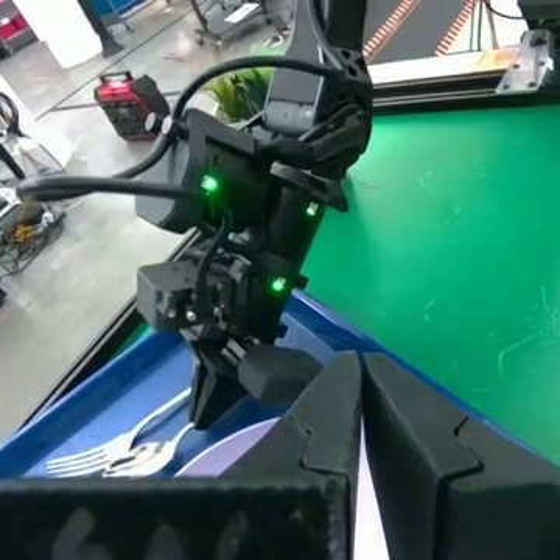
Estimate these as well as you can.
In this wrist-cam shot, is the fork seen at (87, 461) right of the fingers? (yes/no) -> No.
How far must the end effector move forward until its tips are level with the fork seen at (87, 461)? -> Approximately 10.4 inches.
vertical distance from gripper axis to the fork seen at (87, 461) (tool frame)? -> Down by 9.5 inches.
